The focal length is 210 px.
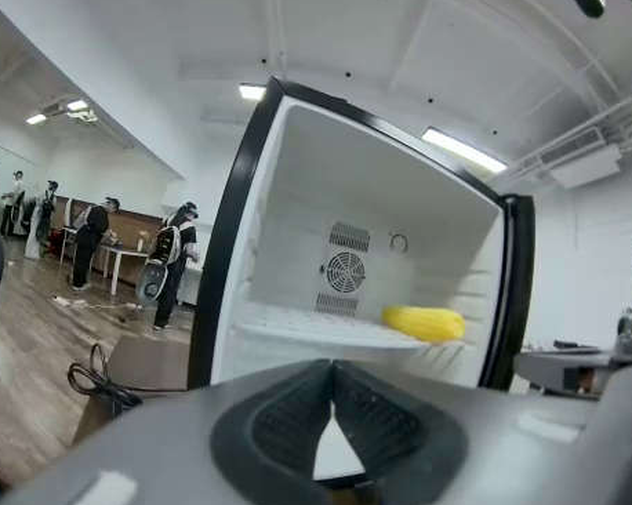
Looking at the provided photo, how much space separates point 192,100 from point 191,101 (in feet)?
0.104

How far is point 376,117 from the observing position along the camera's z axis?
0.218m

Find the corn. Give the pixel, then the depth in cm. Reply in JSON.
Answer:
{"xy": [424, 322], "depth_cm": 28.1}

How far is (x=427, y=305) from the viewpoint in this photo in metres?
0.402

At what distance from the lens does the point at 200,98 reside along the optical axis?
8.702ft

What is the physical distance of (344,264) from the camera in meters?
0.426

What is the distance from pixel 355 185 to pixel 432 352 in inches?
13.80

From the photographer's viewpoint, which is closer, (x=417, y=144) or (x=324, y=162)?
(x=417, y=144)

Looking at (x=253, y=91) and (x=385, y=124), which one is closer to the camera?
(x=385, y=124)

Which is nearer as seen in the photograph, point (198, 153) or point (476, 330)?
point (476, 330)

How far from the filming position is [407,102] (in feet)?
7.391

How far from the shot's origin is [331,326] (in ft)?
0.983

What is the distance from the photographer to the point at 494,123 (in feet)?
6.588

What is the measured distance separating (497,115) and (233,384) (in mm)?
3519

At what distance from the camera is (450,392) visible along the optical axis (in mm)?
62

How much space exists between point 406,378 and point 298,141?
26.7 cm

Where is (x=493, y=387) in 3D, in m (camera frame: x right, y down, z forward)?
(0.283, 0.216, 0.233)

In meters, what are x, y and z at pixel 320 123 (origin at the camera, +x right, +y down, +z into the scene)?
(0.005, -0.147, 0.215)
